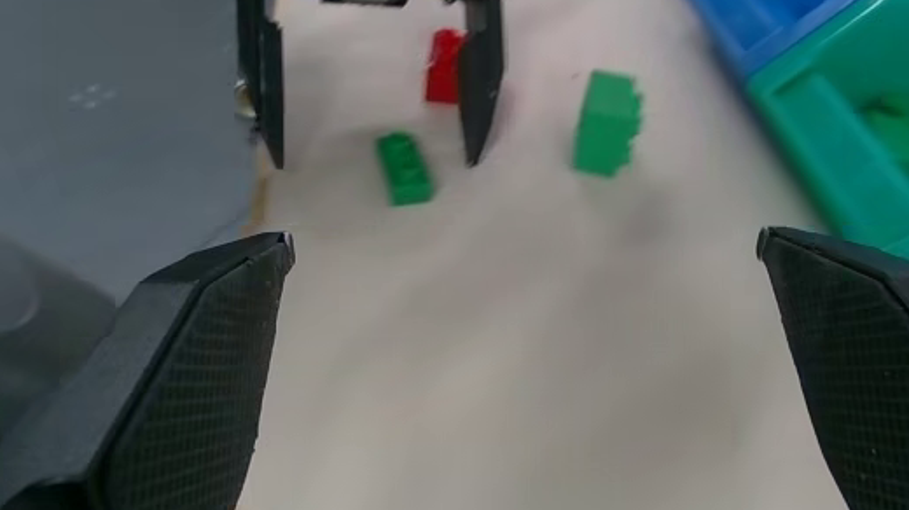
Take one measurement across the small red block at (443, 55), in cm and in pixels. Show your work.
Actual size ~ 3.3 cm
Endpoints: (440, 101), (446, 28)
Apparent size = sqrt((446 - 440)**2 + (101 - 28)**2) = 73 px
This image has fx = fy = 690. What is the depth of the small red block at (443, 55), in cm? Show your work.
Distance = focal length * actual size / apparent size = 690 * 3.3 / 73 = 31.2 cm
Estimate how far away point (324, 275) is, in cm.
23.0
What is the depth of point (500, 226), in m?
0.258
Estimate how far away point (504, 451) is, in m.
0.193
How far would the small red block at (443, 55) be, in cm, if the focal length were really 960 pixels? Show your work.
Distance = focal length * actual size / apparent size = 960 * 3.3 / 73 = 43.4 cm
